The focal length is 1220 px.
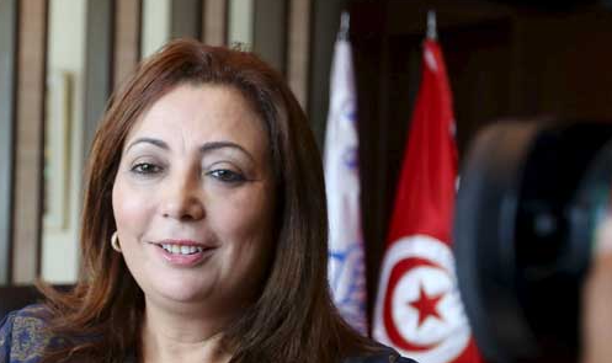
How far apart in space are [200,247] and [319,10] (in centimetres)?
216

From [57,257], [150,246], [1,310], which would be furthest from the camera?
[57,257]

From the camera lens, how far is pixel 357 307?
11.4ft

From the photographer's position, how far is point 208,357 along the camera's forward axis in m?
1.99

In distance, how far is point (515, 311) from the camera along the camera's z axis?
2.20ft

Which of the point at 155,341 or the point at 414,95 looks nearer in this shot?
the point at 155,341

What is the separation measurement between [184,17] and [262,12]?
25 centimetres

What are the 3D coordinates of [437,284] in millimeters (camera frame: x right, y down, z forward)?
(365, 286, 3361)

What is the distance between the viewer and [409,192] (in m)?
3.50

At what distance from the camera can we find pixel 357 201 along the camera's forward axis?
3550 mm

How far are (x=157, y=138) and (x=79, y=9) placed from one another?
3297 mm

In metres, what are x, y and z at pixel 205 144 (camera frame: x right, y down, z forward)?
(-0.16, -0.06, 1.93)

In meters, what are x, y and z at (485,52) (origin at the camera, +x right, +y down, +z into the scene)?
(0.55, -0.39, 3.70)

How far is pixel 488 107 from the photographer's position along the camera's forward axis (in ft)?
12.1

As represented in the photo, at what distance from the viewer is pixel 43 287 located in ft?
7.25

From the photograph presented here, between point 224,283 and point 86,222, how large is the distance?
311mm

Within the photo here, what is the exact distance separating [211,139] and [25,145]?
206cm

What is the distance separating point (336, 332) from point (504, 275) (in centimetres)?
139

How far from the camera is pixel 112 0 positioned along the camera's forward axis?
3766mm

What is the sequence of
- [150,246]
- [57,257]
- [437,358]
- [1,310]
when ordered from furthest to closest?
[57,257], [437,358], [1,310], [150,246]

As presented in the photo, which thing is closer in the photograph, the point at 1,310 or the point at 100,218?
the point at 100,218

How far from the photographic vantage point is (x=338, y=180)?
3533 millimetres

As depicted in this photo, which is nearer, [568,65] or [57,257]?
[568,65]
